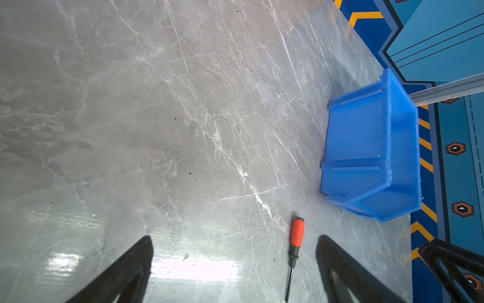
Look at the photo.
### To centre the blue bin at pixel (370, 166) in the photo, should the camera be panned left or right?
Right

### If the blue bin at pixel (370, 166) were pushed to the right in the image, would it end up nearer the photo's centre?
No

